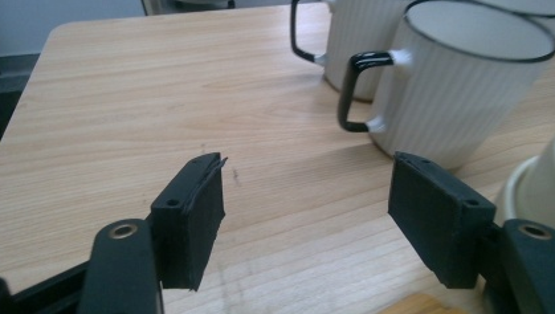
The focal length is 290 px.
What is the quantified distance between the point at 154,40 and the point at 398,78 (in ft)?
0.940

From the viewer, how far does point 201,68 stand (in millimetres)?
304

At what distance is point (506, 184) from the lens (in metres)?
0.137

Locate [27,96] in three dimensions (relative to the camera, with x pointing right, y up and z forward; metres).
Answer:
(-0.229, 0.056, 0.261)

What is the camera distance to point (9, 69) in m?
1.246

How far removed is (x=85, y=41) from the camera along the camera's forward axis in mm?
331

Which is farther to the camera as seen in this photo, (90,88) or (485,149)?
(90,88)

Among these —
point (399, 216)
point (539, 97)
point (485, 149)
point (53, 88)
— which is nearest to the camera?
point (399, 216)

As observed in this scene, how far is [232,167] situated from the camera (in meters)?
0.215

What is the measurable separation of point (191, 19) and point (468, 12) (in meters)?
0.320

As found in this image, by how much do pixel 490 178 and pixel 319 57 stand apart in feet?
0.583

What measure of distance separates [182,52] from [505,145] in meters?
0.332

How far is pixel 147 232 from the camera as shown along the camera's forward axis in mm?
63

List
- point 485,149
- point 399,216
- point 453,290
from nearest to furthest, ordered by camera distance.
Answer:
1. point 399,216
2. point 453,290
3. point 485,149

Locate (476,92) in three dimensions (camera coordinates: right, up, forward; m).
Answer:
(0.112, 0.037, 0.161)

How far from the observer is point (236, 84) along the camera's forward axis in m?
0.287

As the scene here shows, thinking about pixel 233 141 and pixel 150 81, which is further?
pixel 150 81

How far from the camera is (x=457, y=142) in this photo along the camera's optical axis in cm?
19.2

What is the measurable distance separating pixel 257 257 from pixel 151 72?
0.226 meters

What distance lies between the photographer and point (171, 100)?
265 millimetres

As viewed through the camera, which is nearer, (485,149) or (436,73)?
(436,73)

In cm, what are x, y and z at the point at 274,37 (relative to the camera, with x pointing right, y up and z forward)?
(-0.3, 14.8, 35.7)
